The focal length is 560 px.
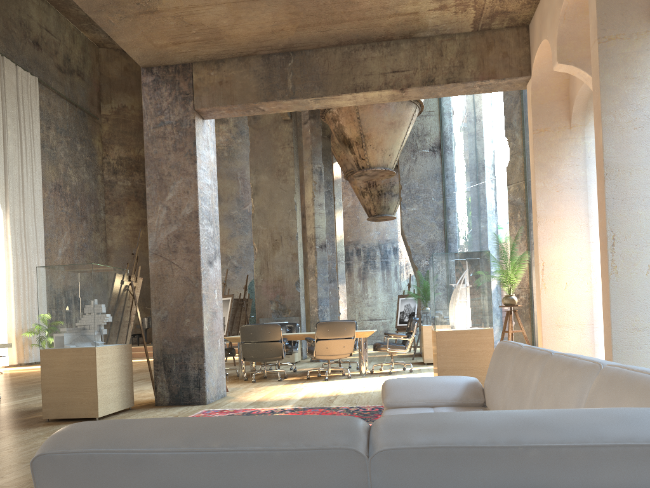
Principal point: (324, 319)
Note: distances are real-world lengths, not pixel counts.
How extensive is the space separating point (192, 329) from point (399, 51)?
3.78m

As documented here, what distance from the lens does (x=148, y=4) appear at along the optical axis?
16.8ft

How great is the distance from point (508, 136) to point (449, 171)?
50.5 feet

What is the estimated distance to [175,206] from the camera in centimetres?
631

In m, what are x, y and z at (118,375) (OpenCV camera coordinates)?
(-2.17, 0.59, 5.87)

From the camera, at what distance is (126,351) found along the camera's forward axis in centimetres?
607

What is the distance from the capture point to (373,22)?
5601 millimetres

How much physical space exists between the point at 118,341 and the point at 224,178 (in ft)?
118

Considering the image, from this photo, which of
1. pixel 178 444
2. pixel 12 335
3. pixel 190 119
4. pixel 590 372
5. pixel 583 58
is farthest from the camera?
pixel 12 335

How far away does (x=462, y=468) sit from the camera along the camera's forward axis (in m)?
0.77

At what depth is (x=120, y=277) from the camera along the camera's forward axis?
5355cm

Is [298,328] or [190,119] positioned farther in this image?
[298,328]

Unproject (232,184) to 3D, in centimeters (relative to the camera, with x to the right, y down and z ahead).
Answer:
(-336, -490, 2029)

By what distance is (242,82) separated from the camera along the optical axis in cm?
620

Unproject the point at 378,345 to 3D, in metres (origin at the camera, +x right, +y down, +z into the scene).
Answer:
(0.85, 0.41, 8.88)

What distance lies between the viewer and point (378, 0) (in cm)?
523

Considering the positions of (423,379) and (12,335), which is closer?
(423,379)

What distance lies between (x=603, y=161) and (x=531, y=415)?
3734 millimetres

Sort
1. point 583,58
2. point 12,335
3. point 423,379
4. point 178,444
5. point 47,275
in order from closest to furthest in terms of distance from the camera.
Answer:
1. point 178,444
2. point 423,379
3. point 583,58
4. point 12,335
5. point 47,275

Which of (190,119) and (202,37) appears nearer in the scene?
(202,37)

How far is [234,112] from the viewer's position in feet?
21.1

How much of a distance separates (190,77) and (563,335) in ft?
16.3

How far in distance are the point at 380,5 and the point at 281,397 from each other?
4.25 metres
